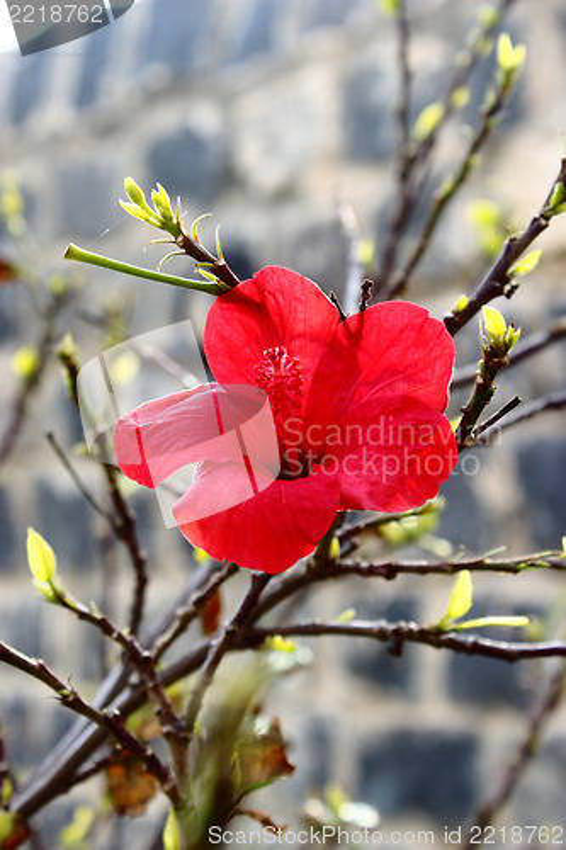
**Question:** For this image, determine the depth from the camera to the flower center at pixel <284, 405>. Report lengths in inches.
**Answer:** 15.5in

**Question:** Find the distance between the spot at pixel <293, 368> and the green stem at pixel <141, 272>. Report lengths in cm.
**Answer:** 5.7cm

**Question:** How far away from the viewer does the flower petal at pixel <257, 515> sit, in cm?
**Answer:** 35.7cm

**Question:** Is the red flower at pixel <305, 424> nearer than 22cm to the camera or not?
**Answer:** no

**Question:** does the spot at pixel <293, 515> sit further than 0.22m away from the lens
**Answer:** yes

